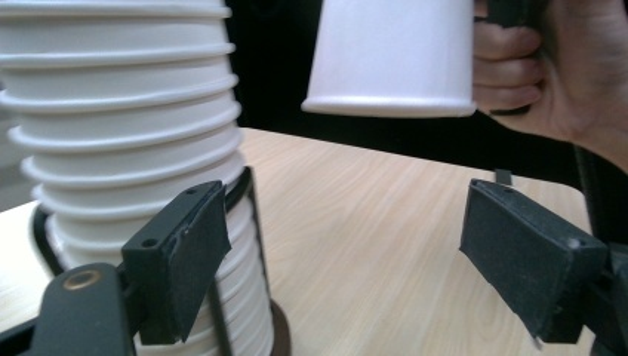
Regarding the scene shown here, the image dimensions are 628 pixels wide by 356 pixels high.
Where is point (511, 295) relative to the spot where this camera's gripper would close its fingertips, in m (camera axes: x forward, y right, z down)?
(-0.034, 0.040, 0.022)

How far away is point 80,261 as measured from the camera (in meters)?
0.112

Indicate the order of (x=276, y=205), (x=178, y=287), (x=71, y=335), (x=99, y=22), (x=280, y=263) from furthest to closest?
(x=276, y=205)
(x=280, y=263)
(x=99, y=22)
(x=178, y=287)
(x=71, y=335)

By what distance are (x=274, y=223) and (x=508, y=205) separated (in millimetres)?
296

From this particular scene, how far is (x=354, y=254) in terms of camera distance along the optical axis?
30.6 cm

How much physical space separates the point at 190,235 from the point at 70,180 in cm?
6.8

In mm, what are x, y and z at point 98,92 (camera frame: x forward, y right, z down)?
(105, -71, -28)

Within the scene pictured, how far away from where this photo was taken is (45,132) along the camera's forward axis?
10.9cm

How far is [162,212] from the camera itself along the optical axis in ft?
0.258

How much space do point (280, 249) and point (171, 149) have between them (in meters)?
0.213

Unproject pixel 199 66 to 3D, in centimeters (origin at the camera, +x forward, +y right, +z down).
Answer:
(12.2, -4.4, -4.3)

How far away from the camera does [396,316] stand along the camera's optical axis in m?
0.240

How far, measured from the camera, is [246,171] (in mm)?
164

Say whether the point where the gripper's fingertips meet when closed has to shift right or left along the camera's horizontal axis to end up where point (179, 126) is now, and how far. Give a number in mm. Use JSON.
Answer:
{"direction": "left", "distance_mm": 59}

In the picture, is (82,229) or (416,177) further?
(416,177)

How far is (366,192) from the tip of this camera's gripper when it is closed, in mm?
311

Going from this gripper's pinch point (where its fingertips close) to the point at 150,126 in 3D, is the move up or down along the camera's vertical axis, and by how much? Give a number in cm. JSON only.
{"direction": "up", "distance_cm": 2.6}

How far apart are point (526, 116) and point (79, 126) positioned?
0.244 meters

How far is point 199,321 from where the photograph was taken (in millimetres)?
147

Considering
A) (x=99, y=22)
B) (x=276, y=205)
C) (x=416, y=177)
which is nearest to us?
(x=99, y=22)

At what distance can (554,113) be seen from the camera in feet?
0.661

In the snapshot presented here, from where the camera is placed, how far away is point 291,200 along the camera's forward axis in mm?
402

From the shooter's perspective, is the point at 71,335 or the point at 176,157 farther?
the point at 176,157

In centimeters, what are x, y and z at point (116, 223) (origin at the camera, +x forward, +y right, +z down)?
(12.0, -7.4, 1.7)

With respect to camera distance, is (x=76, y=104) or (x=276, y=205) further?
(x=276, y=205)

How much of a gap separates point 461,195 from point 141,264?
409 millimetres
